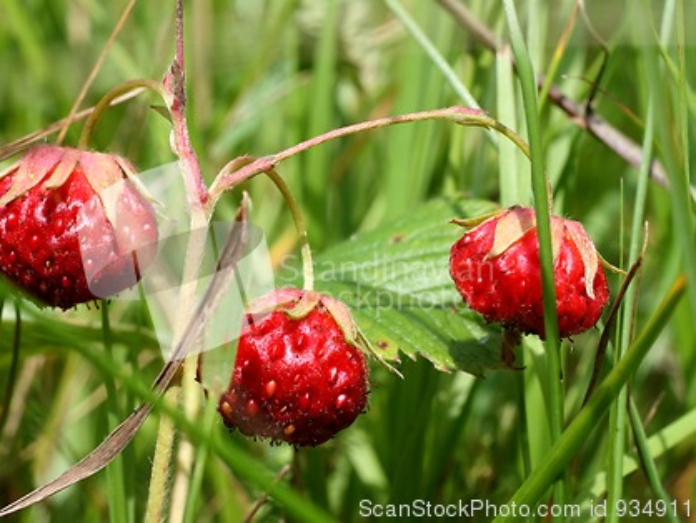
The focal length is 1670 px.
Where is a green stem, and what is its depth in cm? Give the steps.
Location: (348, 130)
Edges: (215, 180), (502, 124)
Size in the image = √((502 − 215)² + (180 − 124)²) = 292 px
Real size ≈ 2.0 cm
Distance from the camera = focal length × real size / size in the image = 1670 × 2.0 / 292 = 11.4 cm
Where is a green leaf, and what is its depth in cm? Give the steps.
Location: (413, 290)
Edges: (367, 234), (483, 373)
Size in the image = √((483 − 367)² + (373 − 234)²) = 181 px
Real size ≈ 1.6 cm
Distance from the camera = focal length × real size / size in the image = 1670 × 1.6 / 181 = 14.8 cm
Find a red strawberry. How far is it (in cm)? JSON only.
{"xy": [65, 225], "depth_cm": 11.3}
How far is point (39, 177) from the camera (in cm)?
11.5
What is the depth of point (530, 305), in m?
0.12
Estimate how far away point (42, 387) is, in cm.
18.4
